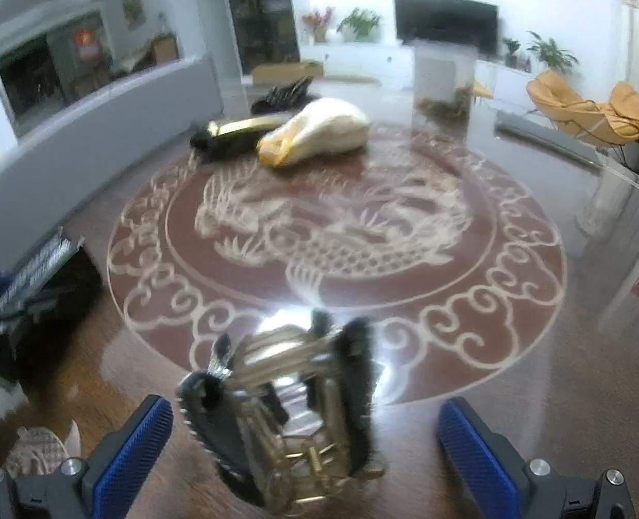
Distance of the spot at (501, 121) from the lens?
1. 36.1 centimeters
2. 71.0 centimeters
1.
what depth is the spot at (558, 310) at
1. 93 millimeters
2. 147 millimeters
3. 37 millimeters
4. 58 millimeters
2.
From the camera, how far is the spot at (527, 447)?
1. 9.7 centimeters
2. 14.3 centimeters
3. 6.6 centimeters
1.
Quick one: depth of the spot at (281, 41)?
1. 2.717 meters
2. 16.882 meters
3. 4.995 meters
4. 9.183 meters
1.
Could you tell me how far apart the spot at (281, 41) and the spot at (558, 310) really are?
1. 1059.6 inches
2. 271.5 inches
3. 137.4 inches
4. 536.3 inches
3.
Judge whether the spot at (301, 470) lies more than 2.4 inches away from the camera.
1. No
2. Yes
2.
